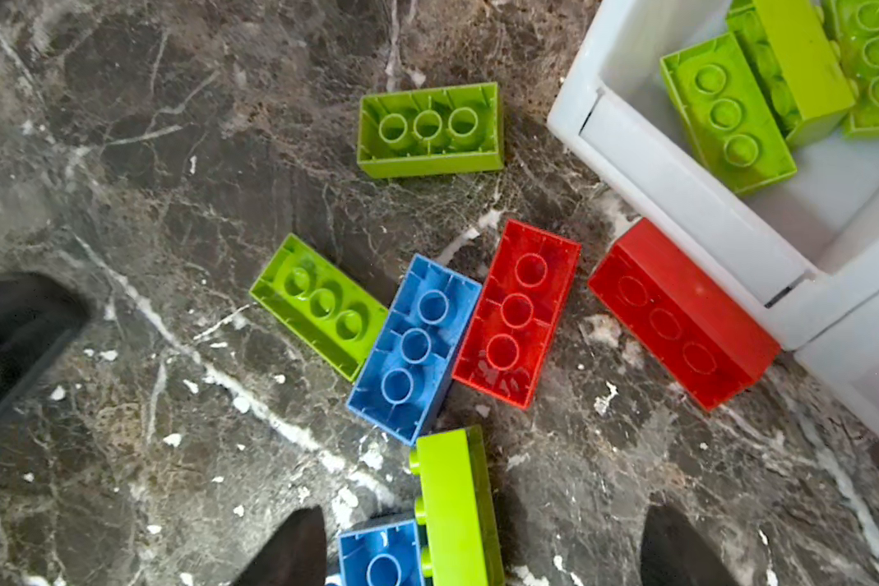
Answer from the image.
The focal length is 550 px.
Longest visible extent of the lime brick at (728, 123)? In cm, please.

Roughly 6.3 centimeters

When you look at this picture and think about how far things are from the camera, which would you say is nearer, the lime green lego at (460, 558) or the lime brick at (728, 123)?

The lime green lego

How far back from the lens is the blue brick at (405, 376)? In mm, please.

Roughly 229 millimeters

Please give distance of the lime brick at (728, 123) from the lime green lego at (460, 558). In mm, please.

Roughly 186 millimeters

